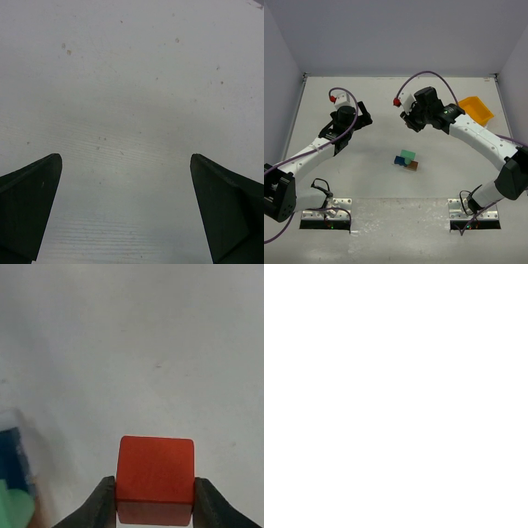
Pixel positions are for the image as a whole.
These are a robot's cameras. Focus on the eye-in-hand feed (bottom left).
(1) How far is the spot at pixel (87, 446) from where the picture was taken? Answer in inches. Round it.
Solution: ~13 in
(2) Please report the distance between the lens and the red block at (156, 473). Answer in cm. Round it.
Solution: ~14 cm
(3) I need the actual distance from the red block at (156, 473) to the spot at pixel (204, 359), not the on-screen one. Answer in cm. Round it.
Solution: ~21 cm
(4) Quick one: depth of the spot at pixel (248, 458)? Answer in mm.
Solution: ~333 mm
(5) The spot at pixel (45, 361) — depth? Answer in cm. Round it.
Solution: ~32 cm
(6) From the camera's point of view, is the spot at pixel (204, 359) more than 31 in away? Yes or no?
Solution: no
